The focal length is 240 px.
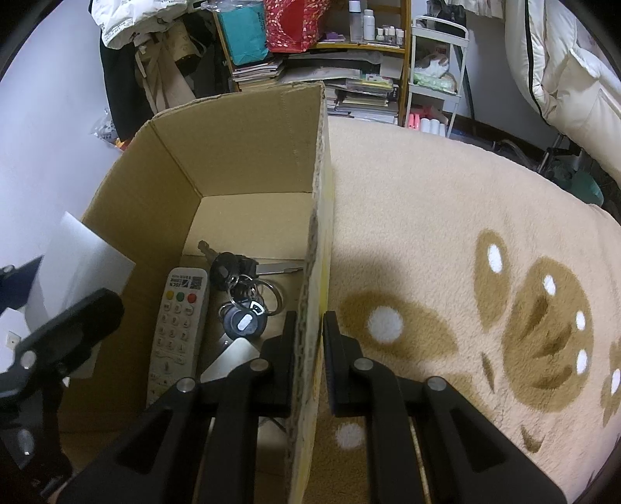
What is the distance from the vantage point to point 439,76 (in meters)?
0.587

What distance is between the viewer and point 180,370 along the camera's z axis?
0.460 ft

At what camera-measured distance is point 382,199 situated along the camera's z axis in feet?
0.714

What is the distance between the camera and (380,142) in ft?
0.875

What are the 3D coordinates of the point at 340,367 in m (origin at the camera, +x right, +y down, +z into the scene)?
(0.010, 0.039, 0.077)

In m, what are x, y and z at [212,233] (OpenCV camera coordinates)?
(-0.092, -0.021, 0.210)

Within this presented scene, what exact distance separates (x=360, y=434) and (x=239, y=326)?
0.378 feet

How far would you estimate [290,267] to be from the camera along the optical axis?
0.606ft

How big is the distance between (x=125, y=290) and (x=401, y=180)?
0.884 ft

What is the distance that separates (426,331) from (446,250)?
75 mm

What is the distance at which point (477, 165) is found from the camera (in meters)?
0.237

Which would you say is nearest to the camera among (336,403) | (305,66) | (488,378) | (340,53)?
(336,403)

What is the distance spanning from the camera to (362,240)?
197 mm

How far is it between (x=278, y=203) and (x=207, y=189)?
0.078 m

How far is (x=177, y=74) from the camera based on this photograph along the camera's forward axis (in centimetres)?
63.7

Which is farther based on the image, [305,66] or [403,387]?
[305,66]

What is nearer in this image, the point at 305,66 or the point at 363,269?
the point at 363,269

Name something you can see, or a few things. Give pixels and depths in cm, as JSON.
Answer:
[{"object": "white remote", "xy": [177, 326], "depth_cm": 15.6}]
